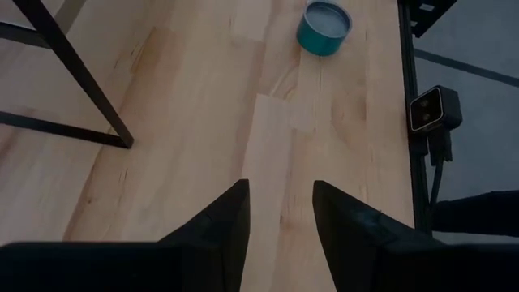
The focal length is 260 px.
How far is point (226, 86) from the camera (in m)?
0.304
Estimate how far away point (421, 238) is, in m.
0.063
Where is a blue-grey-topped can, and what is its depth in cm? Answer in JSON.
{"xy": [325, 25], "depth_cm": 33.5}
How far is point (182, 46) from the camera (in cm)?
31.2
